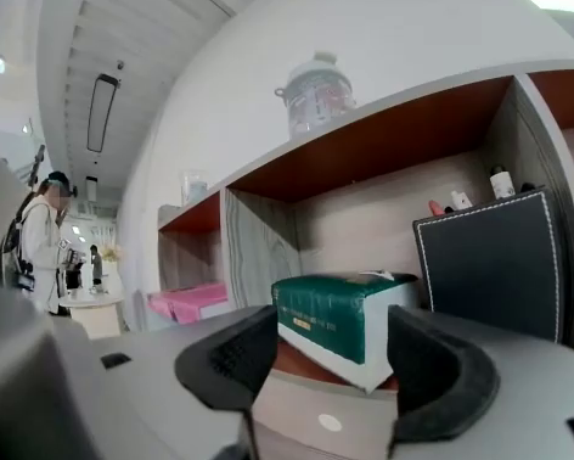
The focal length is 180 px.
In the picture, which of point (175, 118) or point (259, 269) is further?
point (175, 118)

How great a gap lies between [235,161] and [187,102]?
79.8cm

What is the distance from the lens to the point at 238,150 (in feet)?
1.49

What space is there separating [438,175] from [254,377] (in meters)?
0.27

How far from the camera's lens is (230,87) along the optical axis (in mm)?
557

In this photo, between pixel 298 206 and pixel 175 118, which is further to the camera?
pixel 175 118

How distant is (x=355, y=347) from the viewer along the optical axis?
107mm

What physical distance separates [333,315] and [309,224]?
7.39 inches

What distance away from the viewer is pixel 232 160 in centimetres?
46.7

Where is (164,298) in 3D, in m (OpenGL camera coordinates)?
(-0.201, -0.110, -0.277)

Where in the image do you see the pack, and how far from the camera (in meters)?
(344, 321), 0.118 meters

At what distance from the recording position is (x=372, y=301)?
112mm

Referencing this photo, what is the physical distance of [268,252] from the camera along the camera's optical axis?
0.856 feet

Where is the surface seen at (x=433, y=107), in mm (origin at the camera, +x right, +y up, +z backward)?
(107, 95, -95)

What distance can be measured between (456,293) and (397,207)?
15.6 cm

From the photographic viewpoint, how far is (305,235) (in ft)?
1.00

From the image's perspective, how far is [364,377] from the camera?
0.10 m

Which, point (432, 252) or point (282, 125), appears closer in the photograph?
point (432, 252)
